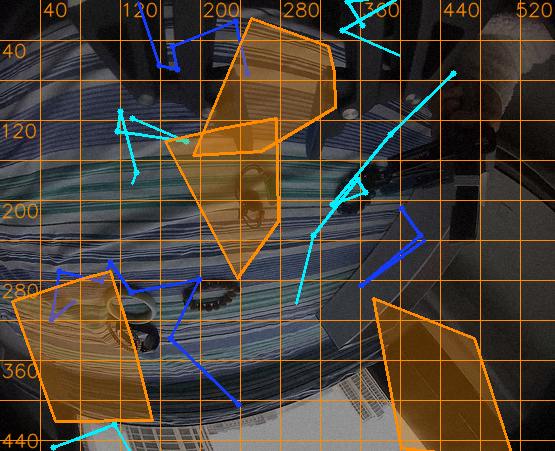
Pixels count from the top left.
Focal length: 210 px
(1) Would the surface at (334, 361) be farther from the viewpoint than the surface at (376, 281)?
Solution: yes
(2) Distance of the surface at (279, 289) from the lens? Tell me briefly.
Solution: 32.1 centimetres.
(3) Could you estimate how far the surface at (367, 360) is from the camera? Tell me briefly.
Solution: Its depth is about 63.3 centimetres.
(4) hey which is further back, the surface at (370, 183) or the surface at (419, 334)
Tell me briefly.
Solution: The surface at (419, 334).
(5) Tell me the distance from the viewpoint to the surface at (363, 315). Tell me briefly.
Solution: I'd say 34.0 centimetres.
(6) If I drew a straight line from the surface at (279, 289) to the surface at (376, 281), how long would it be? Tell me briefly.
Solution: Roughly 17.9 centimetres in a straight line.
